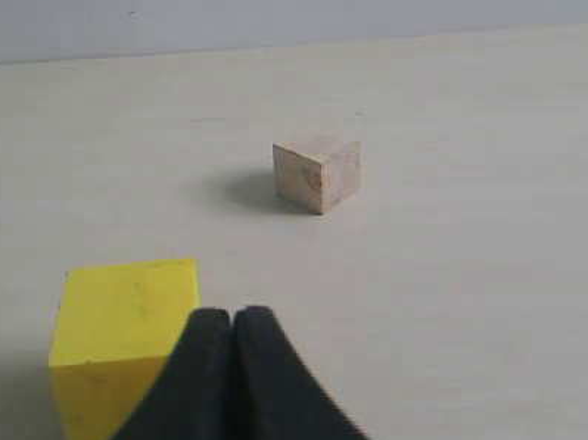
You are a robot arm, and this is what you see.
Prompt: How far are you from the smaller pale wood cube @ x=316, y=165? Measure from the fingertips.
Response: It measures 32.5 cm.

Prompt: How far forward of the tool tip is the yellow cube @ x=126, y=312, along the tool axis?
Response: Estimated 16.8 cm.

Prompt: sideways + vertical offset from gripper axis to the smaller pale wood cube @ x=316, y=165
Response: You'd move 5.9 cm to the right and 8.2 cm down.

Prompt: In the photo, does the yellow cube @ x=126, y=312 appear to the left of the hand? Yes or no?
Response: yes

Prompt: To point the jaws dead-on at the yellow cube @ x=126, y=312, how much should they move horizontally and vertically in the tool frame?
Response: In the gripper's frame, pointing the fingers straight at the yellow cube @ x=126, y=312 calls for a shift of 4.1 cm to the left and 9.5 cm down.

